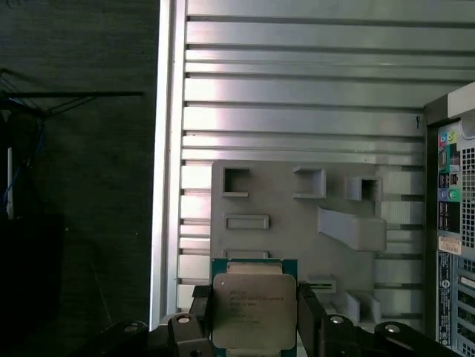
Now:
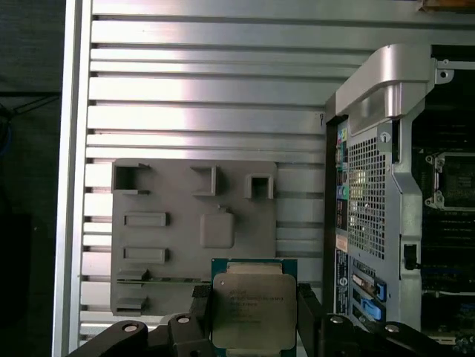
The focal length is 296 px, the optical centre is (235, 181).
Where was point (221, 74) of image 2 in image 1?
[317, 75]
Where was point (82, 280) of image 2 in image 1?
[178, 282]
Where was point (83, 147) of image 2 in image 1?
[178, 149]
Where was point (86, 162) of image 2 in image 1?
[181, 164]
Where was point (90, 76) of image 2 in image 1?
[184, 77]
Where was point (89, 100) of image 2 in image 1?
[184, 101]
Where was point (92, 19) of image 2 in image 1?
[186, 20]
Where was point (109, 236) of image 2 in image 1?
[206, 239]
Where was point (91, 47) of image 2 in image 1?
[186, 48]
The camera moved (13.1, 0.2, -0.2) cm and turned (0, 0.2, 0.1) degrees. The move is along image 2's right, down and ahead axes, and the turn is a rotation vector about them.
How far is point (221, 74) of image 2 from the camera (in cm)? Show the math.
Same point in image 1: (317, 75)
Lens distortion: small
With the camera's turn undone = (317, 75) rotated by (0, -0.2, -0.1) degrees = (316, 75)
Shift in x = 316 − 221 = 95 px
Pixels from centre = 316 − 235 = 81 px
Depth = (focal length × move right − pixels from centre × move ahead) ÷ shift = (296 × 13.1 − 81 × (-0.2)) ÷ 95 = (3877.6 − (-16.2)) ÷ 95 = 3893.8 ÷ 95 = 41.0 cm
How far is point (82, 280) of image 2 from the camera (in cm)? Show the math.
Same point in image 1: (178, 282)
Lens distortion: small
With the camera's turn undone = (178, 282) rotated by (0, -0.2, -0.1) degrees = (177, 282)
Shift in x = 177 − 82 = 95 px
Pixels from centre = 177 − 235 = -58 px
Depth = (focal length × move right − pixels from centre × move ahead) ÷ shift = (296 × 13.1 − (-58) × (-0.2)) ÷ 95 = (3877.6 − 11.6) ÷ 95 = 3866 ÷ 95 = 40.7 cm
